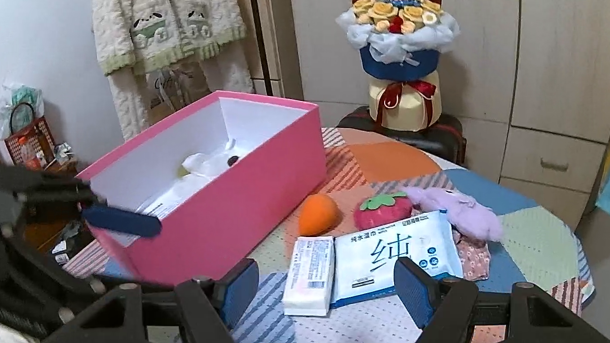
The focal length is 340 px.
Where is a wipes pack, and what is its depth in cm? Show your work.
Pixel: (366, 256)
Edges: (335, 271), (453, 242)
Size in pixels = √((453 − 335)² + (271 − 242)²) = 122 px
Actual size ≈ 11.6 cm
Distance = focal length × actual size / size in pixels = 340 × 11.6 / 122 = 32.3 cm
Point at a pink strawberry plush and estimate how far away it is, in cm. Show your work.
Pixel: (381, 209)
Edges: (353, 217), (411, 201)
Size in pixels = √((411 − 353)² + (217 − 201)²) = 60 px
Actual size ≈ 6.5 cm
Distance = focal length × actual size / size in pixels = 340 × 6.5 / 60 = 36.8 cm
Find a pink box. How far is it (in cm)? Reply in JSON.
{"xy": [217, 228], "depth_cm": 31.1}
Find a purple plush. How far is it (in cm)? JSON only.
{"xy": [471, 217], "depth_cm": 30.0}
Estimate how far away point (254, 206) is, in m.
0.352
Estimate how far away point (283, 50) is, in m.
1.229
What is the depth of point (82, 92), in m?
1.238
